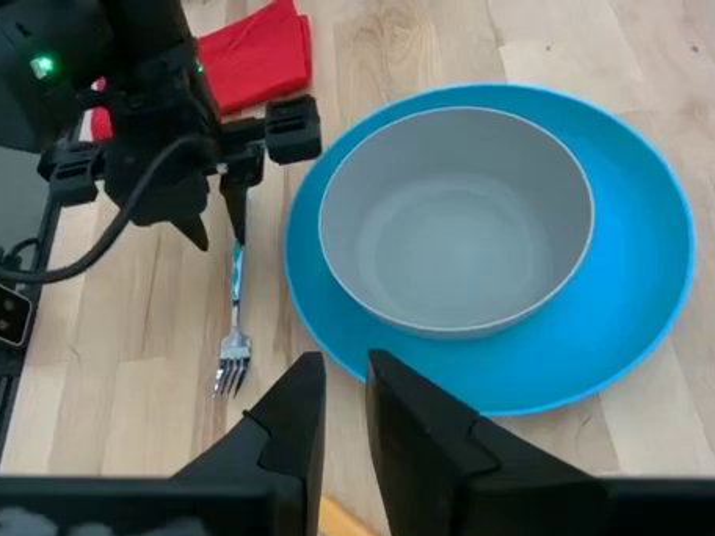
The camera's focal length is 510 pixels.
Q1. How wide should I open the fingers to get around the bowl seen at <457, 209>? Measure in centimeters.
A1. 15.5 cm

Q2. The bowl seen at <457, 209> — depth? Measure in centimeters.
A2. 36.4 cm

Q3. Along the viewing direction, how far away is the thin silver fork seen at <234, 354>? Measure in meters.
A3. 0.365 m

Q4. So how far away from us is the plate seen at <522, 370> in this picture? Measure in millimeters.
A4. 300 mm

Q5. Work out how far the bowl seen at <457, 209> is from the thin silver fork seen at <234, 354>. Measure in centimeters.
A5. 19.1 cm

